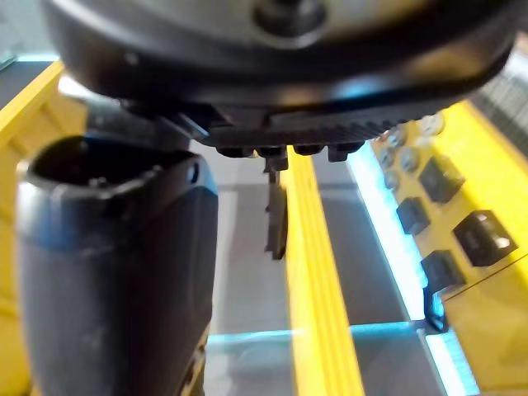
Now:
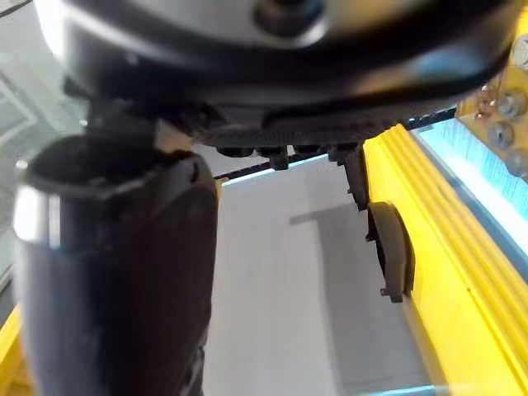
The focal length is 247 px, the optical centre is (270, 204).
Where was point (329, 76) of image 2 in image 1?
on the gripper
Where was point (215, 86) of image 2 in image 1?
on the gripper
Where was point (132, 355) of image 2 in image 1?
on the gripper
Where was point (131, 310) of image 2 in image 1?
on the gripper
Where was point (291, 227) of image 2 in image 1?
hidden
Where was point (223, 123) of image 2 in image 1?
on the gripper
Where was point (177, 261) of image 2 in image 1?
on the gripper
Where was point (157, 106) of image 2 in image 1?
on the gripper
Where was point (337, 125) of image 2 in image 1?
on the gripper
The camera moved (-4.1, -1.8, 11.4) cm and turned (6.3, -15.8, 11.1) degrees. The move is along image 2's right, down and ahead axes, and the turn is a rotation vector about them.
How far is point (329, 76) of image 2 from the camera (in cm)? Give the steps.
Match in image 1: it moves with the camera, so can't triangulate
Depth by eye ≈ 4.9 cm
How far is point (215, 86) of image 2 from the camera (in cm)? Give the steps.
Match in image 1: it moves with the camera, so can't triangulate
Depth by eye ≈ 5.0 cm
